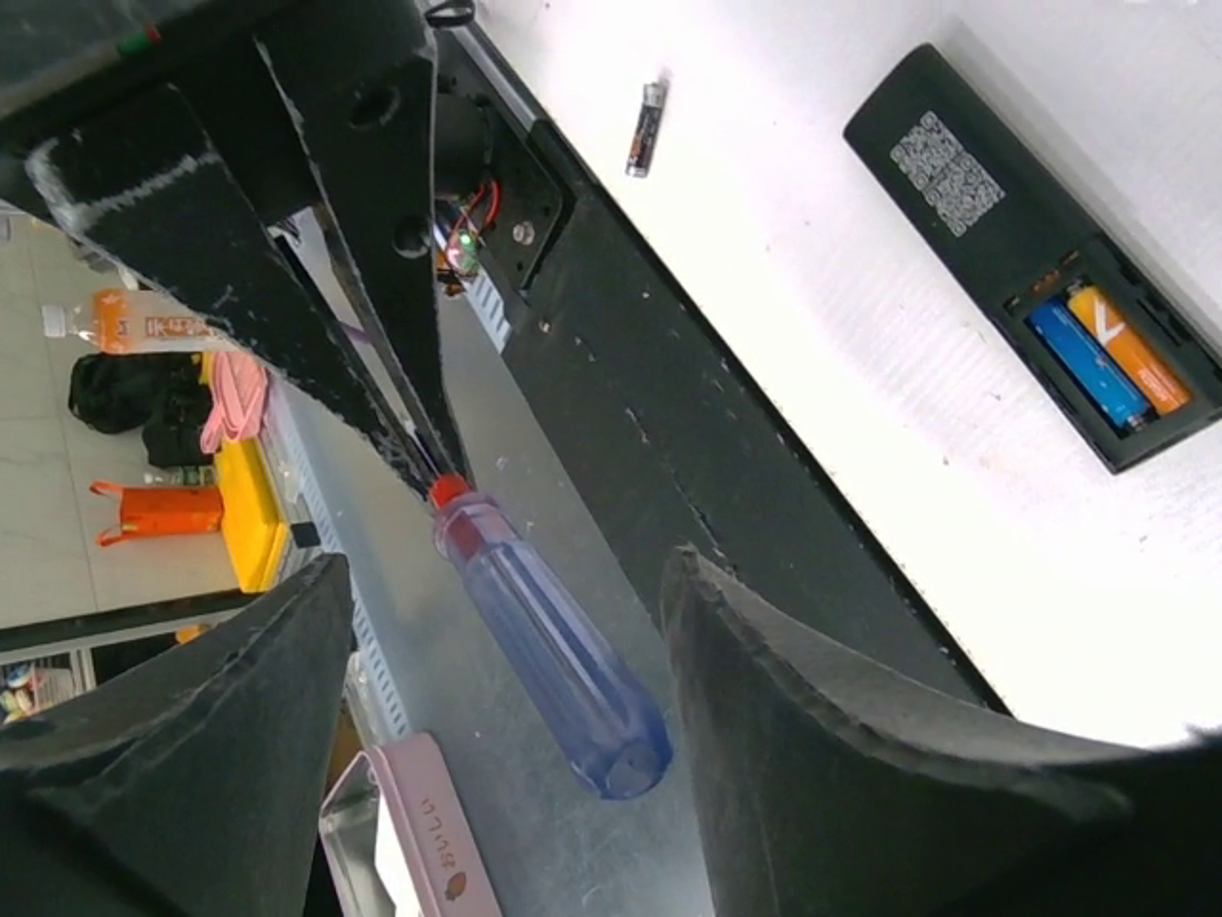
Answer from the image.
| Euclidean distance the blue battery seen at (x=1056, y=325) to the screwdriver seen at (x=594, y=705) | 0.219 m |
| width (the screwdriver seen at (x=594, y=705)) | 0.014 m |
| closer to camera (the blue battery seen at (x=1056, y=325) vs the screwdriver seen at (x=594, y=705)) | the screwdriver |
